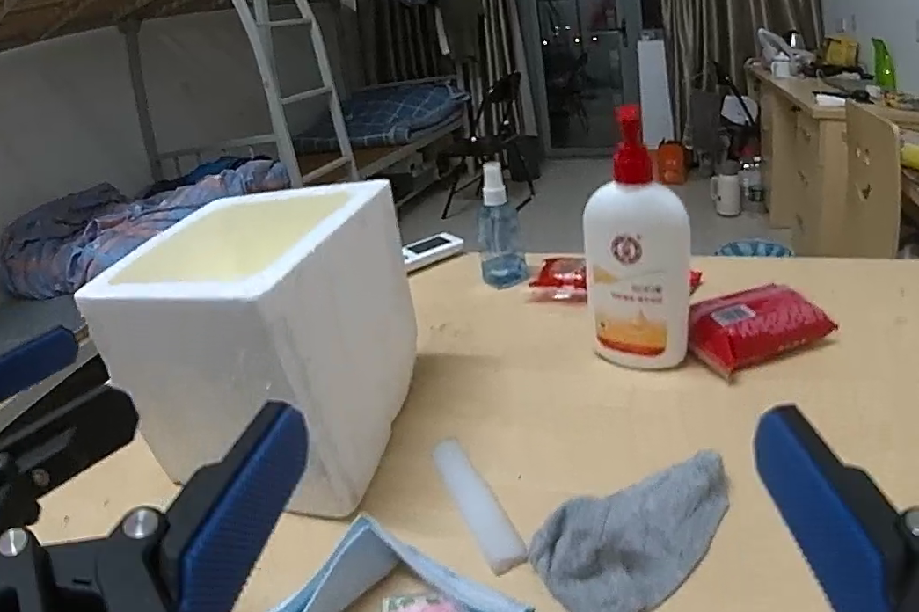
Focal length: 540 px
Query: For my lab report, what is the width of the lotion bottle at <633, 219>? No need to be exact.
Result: Roughly 8 cm.
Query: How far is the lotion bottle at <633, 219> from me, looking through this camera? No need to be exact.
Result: It's roughly 36 cm from the lens.
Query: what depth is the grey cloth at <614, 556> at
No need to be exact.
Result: The depth is 23 cm.
